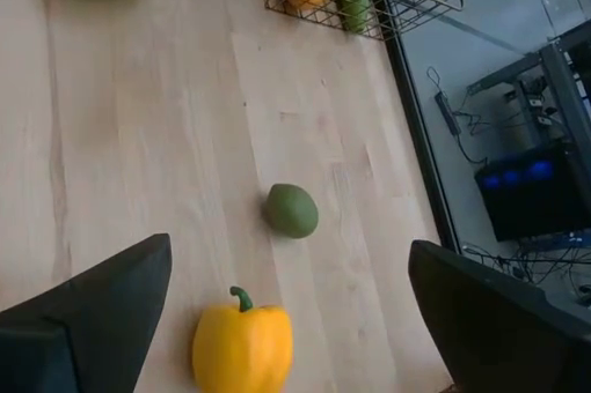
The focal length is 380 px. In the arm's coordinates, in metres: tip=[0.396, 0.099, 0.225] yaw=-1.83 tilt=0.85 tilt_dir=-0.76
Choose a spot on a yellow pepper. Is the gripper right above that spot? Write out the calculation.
Yellow pepper: at (242, 345)
Spot straight below the gripper: (135, 298)
Error right in the image ≈ 0.068 m
Error up in the image ≈ -0.034 m
Image right, in the arm's axes = (cos(yaw), sin(yaw)) = (cos(-1.83), sin(-1.83)) = (-0.256, -0.967)
Image up, in the arm's axes = (-sin(yaw), cos(yaw)) = (0.967, -0.256)
Move = error right × image right + error up × image up = 0.068 × (-0.256, -0.967) + (-0.034) × (0.967, -0.256) = (-0.050, -0.057) m
Target = tip + move = (0.396, 0.099) + (-0.050, -0.057) = (0.346, 0.042) m
Length of the move = √((-0.050)² + (-0.057)²) = 0.076 m
Lined up (within 0.02 m)? 0.076 ≥ 0.02, so no
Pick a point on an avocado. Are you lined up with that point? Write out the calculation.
Avocado: at (292, 210)
Spot straight below the gripper: (135, 298)
Error right in the image ≈ 0.135 m
Error up in the image ≈ 0.085 m
Image right, in the arm's axes = (cos(yaw), sin(yaw)) = (cos(-1.83), sin(-1.83)) = (-0.256, -0.967)
Image up, in the arm's axes = (-sin(yaw), cos(yaw)) = (0.967, -0.256)
Move = error right × image right + error up × image up = 0.135 × (-0.256, -0.967) + 0.085 × (0.967, -0.256) = (0.048, -0.152) m
Target = tip + move = (0.396, 0.099) + (0.048, -0.152) = (0.444, -0.053) m
Length of the move = √(0.048² + (-0.152)²) = 0.159 m
Lined up (within 0.02 m)? 0.159 ≥ 0.02, so no
